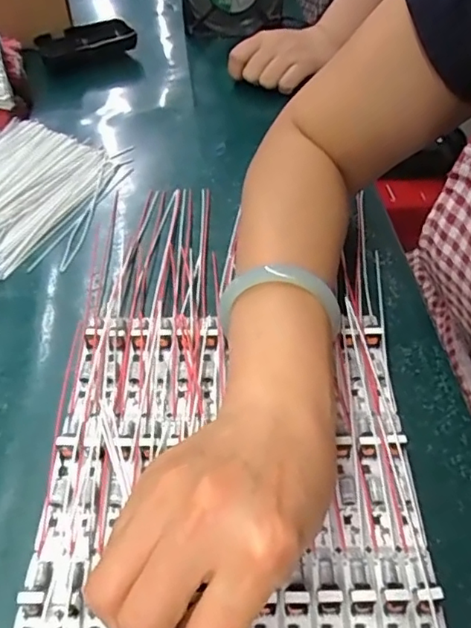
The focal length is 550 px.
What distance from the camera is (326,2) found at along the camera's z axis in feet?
3.315

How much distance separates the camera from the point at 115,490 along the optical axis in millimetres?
294

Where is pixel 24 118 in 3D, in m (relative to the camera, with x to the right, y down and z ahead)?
(-0.195, -0.181, 0.505)

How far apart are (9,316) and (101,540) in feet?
0.575

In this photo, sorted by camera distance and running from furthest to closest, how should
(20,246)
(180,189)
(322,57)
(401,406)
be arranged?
(322,57) > (180,189) > (20,246) > (401,406)

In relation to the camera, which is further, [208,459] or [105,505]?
[105,505]

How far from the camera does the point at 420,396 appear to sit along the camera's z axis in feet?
1.107

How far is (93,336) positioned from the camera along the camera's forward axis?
35.3 cm

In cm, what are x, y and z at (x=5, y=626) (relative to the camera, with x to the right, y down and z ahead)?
(-10.4, 14.1, 26.1)

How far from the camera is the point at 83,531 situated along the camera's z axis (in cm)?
28.6

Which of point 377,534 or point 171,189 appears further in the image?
point 171,189

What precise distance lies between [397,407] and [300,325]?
0.305 feet

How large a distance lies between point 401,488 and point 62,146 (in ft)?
1.294

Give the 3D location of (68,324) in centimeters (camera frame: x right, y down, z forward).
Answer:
(-11.5, 0.7, 38.5)

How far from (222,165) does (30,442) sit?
0.944 feet

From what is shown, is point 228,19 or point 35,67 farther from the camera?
point 228,19

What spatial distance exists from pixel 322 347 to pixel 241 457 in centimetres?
8.1

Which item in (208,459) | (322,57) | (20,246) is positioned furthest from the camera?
(322,57)

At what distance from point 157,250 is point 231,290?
0.430 feet

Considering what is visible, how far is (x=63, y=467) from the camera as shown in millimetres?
308

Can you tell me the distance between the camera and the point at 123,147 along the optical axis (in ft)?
1.660

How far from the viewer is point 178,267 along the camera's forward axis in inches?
15.94

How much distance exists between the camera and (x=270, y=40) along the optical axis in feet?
1.818
